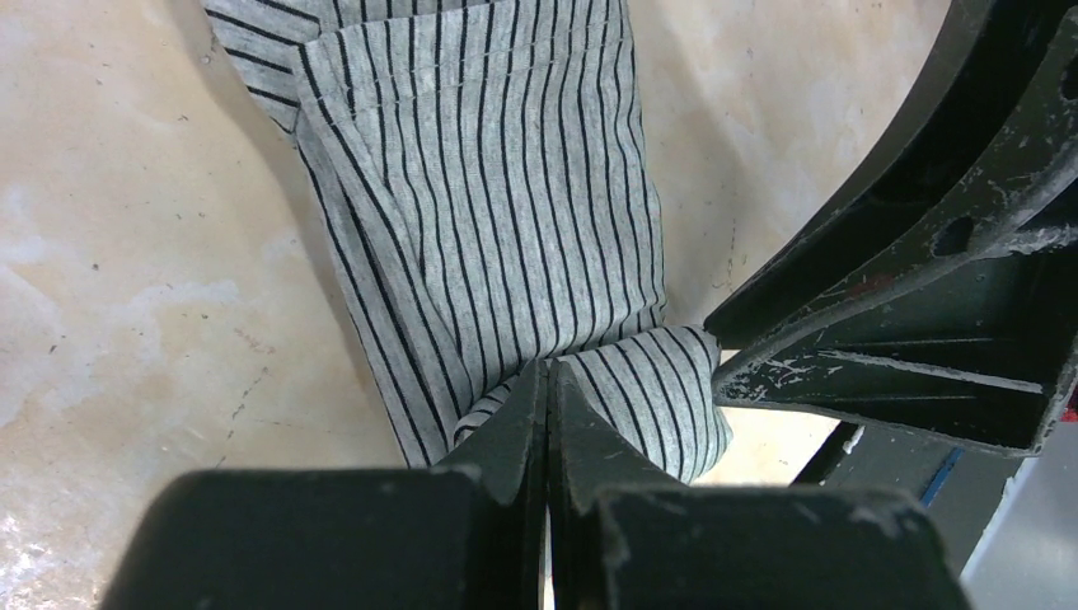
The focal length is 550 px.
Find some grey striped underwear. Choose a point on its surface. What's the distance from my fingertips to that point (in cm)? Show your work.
Where the fingertips would meet: pixel (548, 376), depth ≈ 14.9 cm
Grey striped underwear: pixel (450, 104), depth ≈ 13.3 cm
Forward = object depth − fingertip depth = 13.3 − 14.9 = -1.6 cm
Right of the fingertips ≈ -2.4 cm
Down from the fingertips ≈ -6.8 cm
Straight-line distance = √(forward² + right² + down²) = √((-1.6)² + (-2.4)² + (-6.8)²) = 7.4 cm
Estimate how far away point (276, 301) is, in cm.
13.2
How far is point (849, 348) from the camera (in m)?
0.14
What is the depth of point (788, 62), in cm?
21.6
